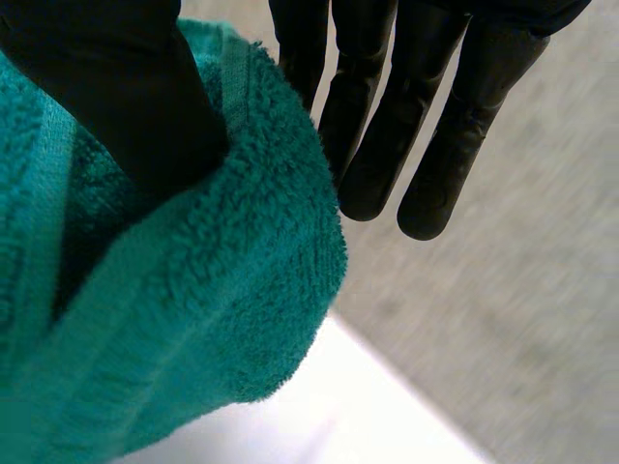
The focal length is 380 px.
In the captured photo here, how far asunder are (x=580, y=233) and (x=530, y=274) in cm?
7.9

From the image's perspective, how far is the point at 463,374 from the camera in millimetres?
548

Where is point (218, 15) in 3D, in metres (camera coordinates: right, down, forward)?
(-0.173, -0.419, 0.744)

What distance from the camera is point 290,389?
407 millimetres

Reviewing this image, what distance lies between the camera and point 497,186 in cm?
52.8

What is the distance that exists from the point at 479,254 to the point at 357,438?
0.30 m

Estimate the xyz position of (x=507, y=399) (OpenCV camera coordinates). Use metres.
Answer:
(0.279, 0.237, 0.523)

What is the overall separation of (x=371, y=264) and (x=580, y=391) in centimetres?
31.7

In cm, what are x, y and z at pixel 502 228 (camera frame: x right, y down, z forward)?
(27.2, 0.0, 52.5)

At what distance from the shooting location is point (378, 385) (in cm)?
52.7

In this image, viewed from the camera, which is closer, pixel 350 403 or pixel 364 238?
pixel 350 403

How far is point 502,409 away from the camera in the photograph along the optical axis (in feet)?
1.73

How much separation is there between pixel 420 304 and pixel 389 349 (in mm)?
88

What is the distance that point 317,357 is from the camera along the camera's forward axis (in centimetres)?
49.2

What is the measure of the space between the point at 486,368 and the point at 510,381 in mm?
32

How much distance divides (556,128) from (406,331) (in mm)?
350

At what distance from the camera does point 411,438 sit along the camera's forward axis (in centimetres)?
46.5

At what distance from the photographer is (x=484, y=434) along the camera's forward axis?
536mm

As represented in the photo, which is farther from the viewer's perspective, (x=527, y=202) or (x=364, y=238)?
(x=364, y=238)

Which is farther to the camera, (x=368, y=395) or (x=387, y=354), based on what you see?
(x=387, y=354)

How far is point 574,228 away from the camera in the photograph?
489 millimetres
